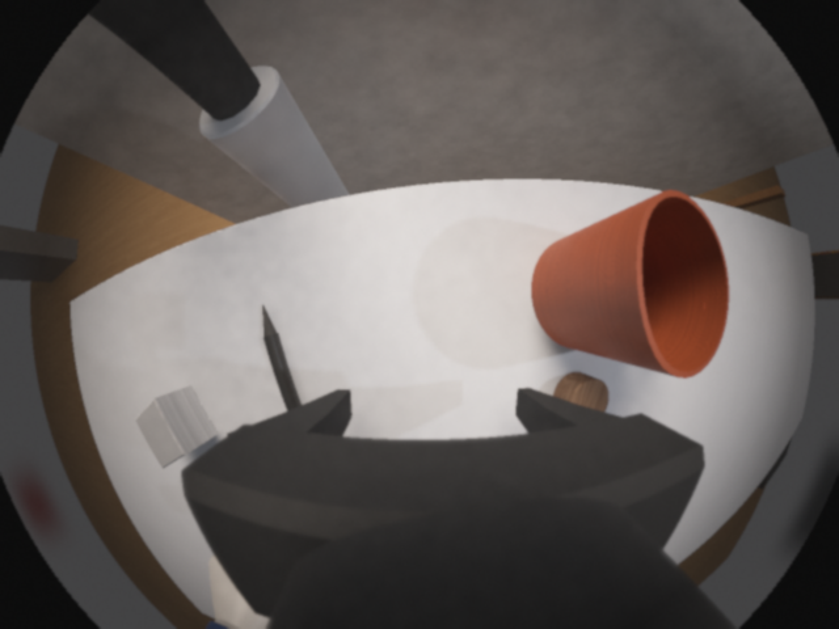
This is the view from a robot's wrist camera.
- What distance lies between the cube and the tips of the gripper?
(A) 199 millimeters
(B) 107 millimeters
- (A)
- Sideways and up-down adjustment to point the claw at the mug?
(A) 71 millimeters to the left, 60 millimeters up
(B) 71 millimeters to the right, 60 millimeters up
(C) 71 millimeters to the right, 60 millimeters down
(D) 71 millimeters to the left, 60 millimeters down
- (B)
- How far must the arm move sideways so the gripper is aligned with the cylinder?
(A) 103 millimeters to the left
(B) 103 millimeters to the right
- (B)
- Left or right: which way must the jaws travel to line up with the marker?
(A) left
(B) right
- (A)
